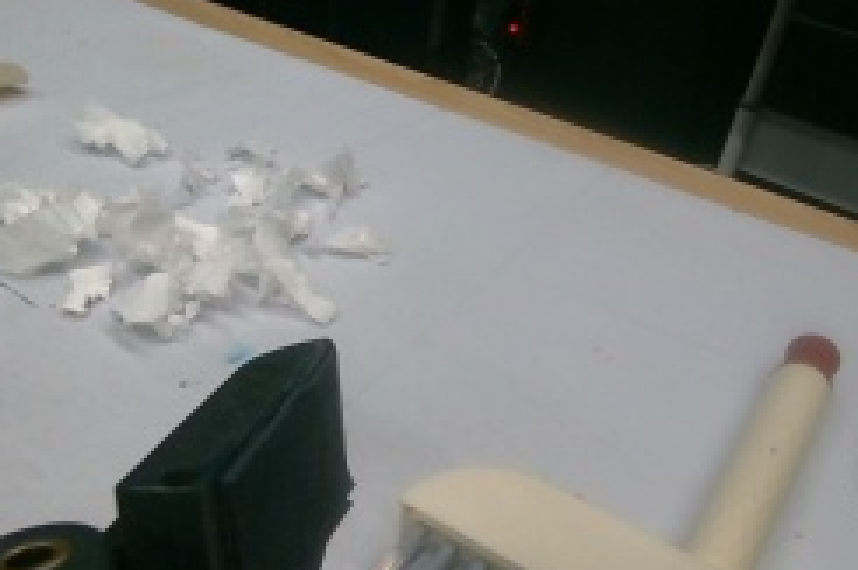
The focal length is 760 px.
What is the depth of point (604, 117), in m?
1.899
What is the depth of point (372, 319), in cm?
30.0
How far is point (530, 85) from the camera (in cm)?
200.3
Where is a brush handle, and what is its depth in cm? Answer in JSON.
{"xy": [751, 494], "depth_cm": 24.3}
